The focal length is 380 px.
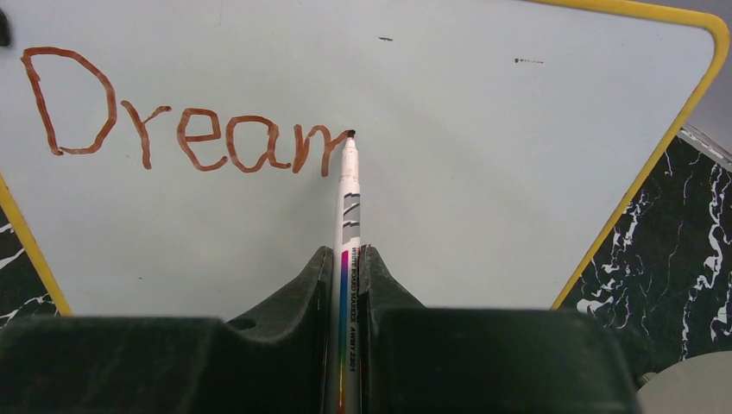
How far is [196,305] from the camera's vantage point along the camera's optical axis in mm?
244

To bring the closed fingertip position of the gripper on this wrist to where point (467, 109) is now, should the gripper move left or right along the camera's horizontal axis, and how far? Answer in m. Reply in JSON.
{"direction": "right", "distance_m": 0.057}

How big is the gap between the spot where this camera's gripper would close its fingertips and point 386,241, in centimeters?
8.4

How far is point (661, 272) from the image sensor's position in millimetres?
431

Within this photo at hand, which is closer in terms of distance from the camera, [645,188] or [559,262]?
[559,262]

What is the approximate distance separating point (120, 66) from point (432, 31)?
133mm

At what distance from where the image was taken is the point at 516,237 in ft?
0.795

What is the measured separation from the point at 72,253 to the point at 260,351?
0.737 ft

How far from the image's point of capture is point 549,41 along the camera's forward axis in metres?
0.170

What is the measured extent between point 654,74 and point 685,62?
16 mm

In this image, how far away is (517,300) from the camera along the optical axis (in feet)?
0.933

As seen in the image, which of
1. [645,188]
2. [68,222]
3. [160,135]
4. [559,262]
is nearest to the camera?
[160,135]

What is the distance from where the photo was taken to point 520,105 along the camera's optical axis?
0.186 m

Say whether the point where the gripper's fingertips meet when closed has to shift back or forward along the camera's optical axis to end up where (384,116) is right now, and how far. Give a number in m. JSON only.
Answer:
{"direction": "forward", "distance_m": 0.032}

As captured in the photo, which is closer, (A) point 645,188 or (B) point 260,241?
(B) point 260,241

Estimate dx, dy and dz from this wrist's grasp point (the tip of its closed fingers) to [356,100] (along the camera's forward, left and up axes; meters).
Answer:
(0.026, -0.003, 0.069)

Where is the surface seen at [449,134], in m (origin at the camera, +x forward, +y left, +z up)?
(0.191, -0.042, 0.039)

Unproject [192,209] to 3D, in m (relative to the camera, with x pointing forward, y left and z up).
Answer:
(0.201, 0.094, 0.001)

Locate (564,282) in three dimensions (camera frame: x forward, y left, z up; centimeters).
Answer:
(27.7, -14.8, -5.3)

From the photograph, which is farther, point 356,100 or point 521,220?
point 521,220

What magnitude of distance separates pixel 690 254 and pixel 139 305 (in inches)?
22.66

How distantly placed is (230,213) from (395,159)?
0.095 meters

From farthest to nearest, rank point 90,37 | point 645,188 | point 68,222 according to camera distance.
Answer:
point 645,188, point 68,222, point 90,37

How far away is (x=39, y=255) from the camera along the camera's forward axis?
20.8cm

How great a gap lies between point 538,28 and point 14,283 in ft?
1.316

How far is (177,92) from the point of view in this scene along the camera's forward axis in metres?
0.164

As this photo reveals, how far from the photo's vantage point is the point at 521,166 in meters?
0.208
